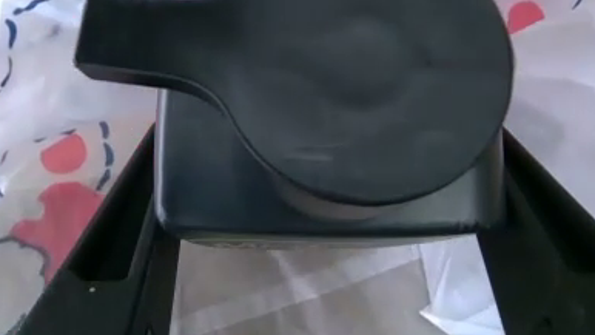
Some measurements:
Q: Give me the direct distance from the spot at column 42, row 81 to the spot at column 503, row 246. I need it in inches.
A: 5.2 inches
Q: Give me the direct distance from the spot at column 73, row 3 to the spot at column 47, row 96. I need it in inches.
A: 1.2 inches
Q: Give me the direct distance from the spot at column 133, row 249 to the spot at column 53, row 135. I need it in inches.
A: 4.2 inches
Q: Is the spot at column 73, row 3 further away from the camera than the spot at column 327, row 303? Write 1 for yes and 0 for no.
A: 0
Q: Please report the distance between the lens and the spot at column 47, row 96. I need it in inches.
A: 5.9 inches
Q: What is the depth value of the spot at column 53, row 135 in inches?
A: 6.8 inches
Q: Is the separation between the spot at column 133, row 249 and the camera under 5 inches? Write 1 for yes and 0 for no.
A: 1
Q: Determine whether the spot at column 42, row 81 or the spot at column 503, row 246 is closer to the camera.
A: The spot at column 503, row 246
